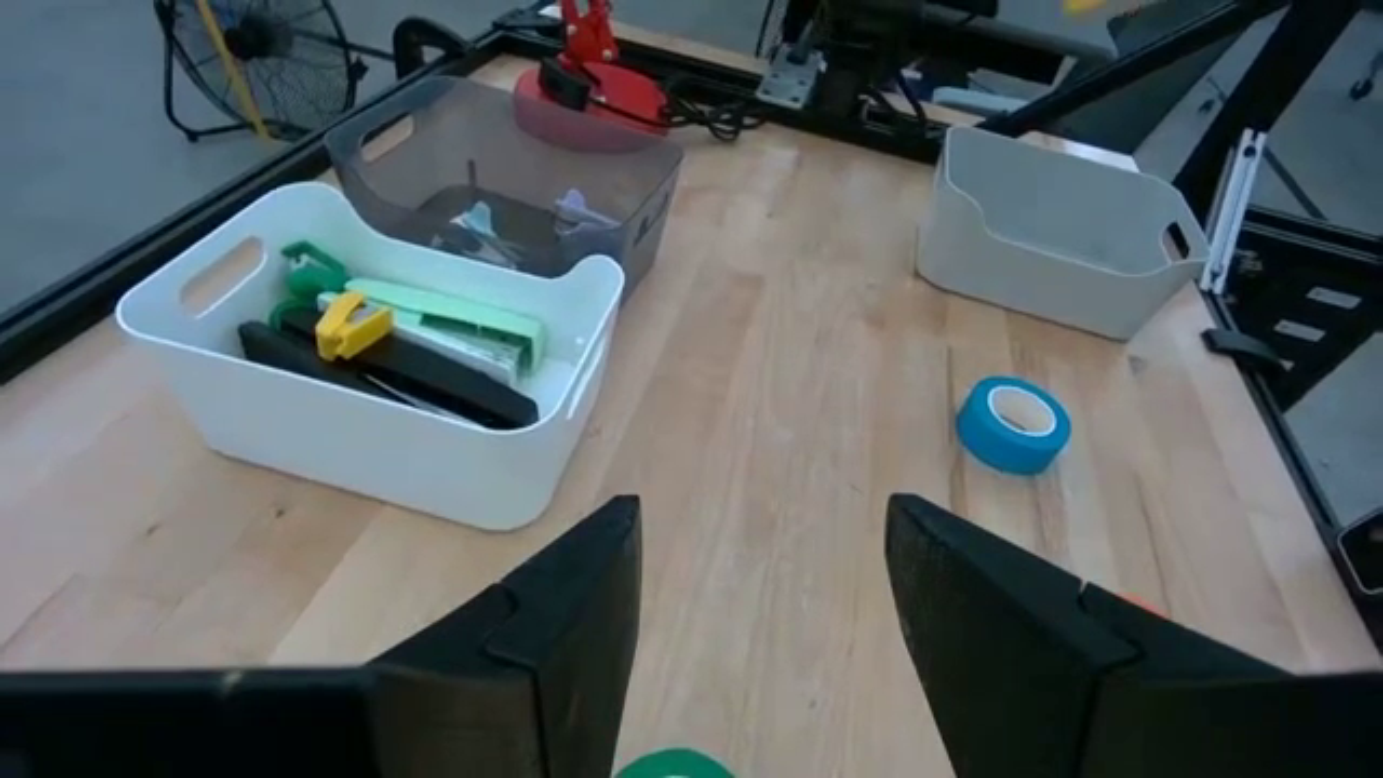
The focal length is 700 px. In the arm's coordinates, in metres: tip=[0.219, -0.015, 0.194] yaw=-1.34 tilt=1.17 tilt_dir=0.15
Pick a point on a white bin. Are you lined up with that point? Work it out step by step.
White bin: pixel (346, 433)
Going straight down, the gripper lands: below the picture
Error right in the picture ≈ -0.134 m
Error up in the picture ≈ 0.139 m
Picture right, in the arm's axes = (cos(yaw), sin(yaw)) = (cos(-1.34), sin(-1.34)) = (0.229, -0.973)
Picture up, in the arm's axes = (-sin(yaw), cos(yaw)) = (0.973, 0.229)
Move = error right × picture right + error up × picture up = -0.134 × (0.229, -0.973) + 0.139 × (0.973, 0.229) = (0.105, 0.162) m
New position = tip + move = (0.219, -0.015) + (0.105, 0.162) = (0.324, 0.147) m
Distance to move = √(0.105² + 0.162²) = 0.193 m
Lined up (within 0.02 m)? 0.193 ≥ 0.02, so no
